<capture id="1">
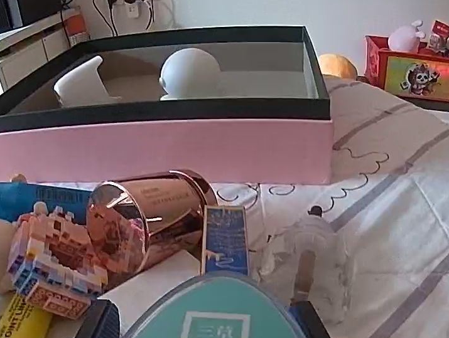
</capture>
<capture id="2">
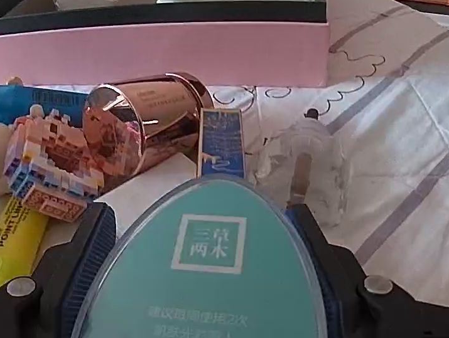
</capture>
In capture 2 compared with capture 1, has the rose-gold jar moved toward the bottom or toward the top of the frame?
toward the top

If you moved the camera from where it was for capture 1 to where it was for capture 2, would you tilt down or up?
down

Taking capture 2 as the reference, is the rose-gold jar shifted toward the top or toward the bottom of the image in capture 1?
toward the bottom

